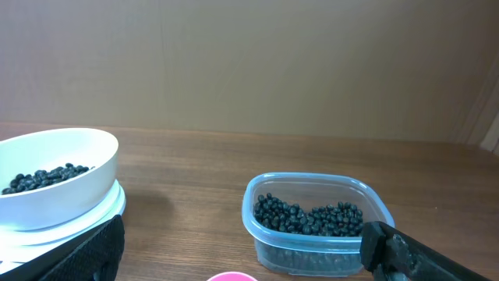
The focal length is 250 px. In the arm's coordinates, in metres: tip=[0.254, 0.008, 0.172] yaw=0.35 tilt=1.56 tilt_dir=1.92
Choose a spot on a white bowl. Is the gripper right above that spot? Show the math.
White bowl: at (35, 209)
Where the gripper would land: below the picture
Offset right in the picture: about -0.212 m
Offset up in the picture: about 0.127 m
Picture right, in the arm's axes = (cos(yaw), sin(yaw)) = (cos(0.35), sin(0.35)) = (0.939, 0.343)
Picture up, in the arm's axes = (-sin(yaw), cos(yaw)) = (-0.343, 0.939)
Move = offset right * picture right + offset up * picture up = -0.212 * (0.939, 0.343) + 0.127 * (-0.343, 0.939) = (-0.243, 0.047) m
New position = tip + move = (0.254, 0.008) + (-0.243, 0.047) = (0.011, 0.055) m
Distance to move = sqrt((-0.243)^2 + 0.047^2) = 0.248 m
Lined up (within 0.02 m)? 0.248 >= 0.02, so no
